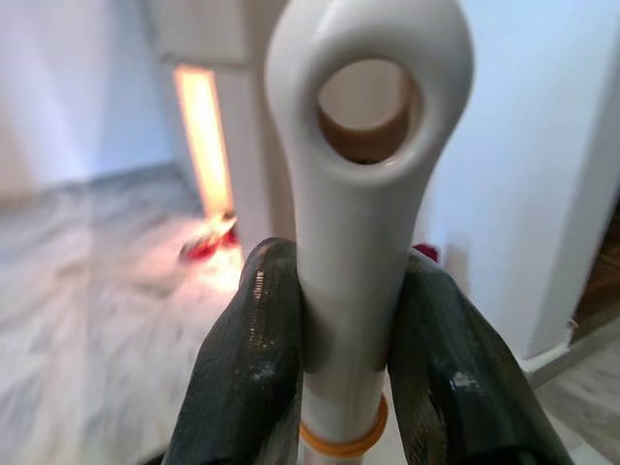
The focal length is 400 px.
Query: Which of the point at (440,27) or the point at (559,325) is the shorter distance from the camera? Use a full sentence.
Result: Of the point at (440,27) and the point at (559,325), the lower depth value goes to the point at (440,27).
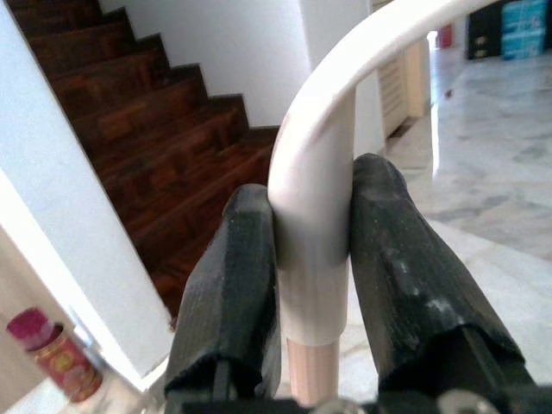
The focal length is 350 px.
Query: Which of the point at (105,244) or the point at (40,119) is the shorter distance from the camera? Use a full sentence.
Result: Of the point at (105,244) and the point at (40,119), the lower depth value goes to the point at (40,119).
